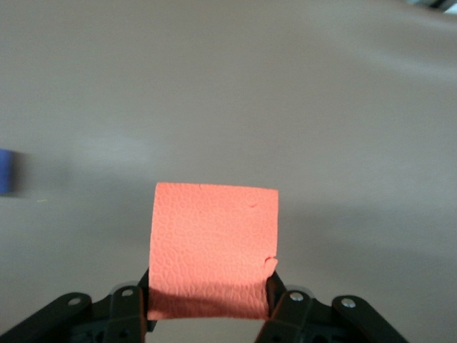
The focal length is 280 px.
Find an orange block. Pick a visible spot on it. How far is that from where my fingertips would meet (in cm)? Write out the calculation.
Where the fingertips would meet: pixel (213, 279), depth: about 16.4 cm
Orange block: pixel (213, 261), depth: about 12.3 cm
Forward = object depth - fingertip depth = 12.3 - 16.4 = -4.1 cm
Right of the fingertips: about 0.3 cm
Down from the fingertips: about -2.4 cm
Straight-line distance = sqrt(forward^2 + right^2 + down^2) = sqrt((-4.1)^2 + 0.3^2 + (-2.4)^2) = 4.8 cm
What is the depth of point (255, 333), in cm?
33.8
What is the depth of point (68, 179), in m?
0.364
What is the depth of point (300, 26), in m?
0.345
